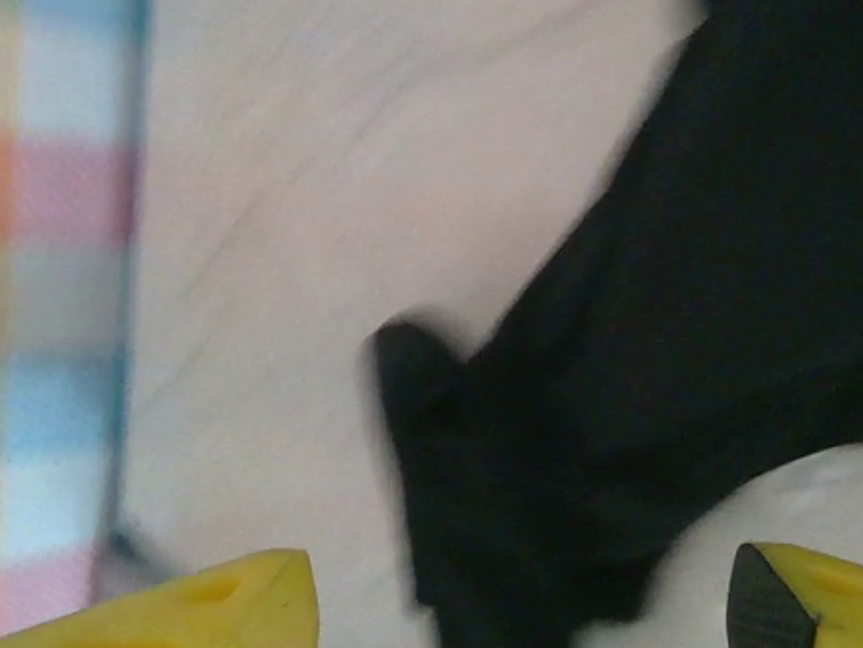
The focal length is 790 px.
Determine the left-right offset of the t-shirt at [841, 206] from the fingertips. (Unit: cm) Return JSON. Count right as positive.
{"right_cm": 9.2}

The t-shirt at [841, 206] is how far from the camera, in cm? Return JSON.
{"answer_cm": 22.3}

